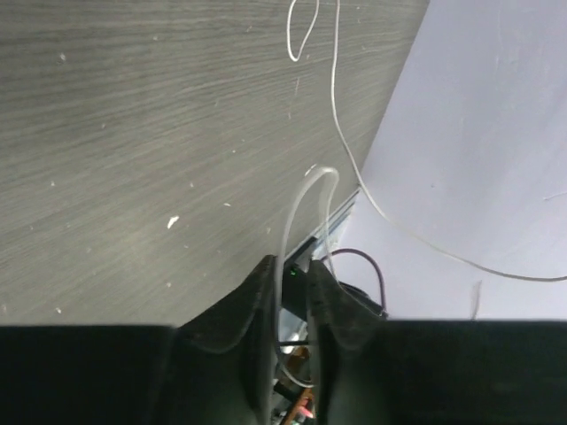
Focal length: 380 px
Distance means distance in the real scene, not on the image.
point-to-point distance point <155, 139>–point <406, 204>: 62.9 cm.
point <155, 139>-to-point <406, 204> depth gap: 54.6 cm.
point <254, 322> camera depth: 8.0 cm.
